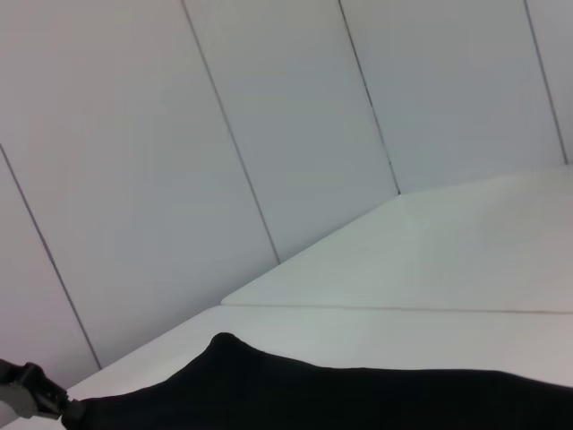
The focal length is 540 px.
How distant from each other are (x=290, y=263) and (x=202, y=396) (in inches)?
20.45

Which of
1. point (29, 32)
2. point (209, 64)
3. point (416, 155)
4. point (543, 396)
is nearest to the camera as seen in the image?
point (543, 396)

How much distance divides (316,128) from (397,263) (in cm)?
49.0

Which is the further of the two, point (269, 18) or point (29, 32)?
point (269, 18)

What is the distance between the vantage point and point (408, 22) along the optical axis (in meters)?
1.185

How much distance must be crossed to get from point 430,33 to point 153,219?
0.694 m

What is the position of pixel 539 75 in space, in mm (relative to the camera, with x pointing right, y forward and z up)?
(467, 1035, 266)

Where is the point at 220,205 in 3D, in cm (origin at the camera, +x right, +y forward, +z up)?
(-14.4, 109.5, 2.2)

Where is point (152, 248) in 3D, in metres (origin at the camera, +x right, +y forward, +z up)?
(-0.259, 1.012, -0.060)

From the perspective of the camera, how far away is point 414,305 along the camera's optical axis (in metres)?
0.666

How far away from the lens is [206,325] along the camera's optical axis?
89.9cm

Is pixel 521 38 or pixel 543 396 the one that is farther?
pixel 521 38

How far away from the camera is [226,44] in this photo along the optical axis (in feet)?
3.666

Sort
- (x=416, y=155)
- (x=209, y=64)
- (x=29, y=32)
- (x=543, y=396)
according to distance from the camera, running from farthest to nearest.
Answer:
(x=416, y=155), (x=209, y=64), (x=29, y=32), (x=543, y=396)

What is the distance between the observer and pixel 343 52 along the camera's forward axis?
1.299 m

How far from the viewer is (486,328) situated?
0.546 meters

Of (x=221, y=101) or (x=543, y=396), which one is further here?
(x=221, y=101)

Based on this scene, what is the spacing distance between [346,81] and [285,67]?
17.7cm

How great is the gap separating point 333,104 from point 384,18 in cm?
21.7

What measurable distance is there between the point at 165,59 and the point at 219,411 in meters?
0.710

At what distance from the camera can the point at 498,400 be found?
421 millimetres

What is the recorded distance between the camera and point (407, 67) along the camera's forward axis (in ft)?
4.034

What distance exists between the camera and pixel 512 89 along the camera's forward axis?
1.082 metres
